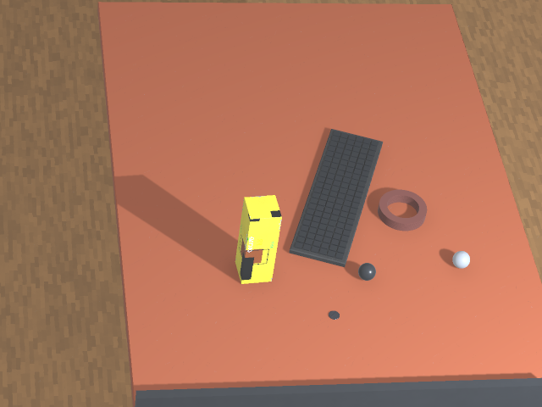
<question>How far off is the ball located at column 367, row 271 from whoever took this picture?</question>
<answer>3.78m.</answer>
<question>What is the direct line distance between the box located at column 257, row 239 and point column 343, row 224?</question>
<answer>0.31m.</answer>
<question>Along the viewing direction, how far away is point column 469, row 322?</question>
<answer>3.75m.</answer>
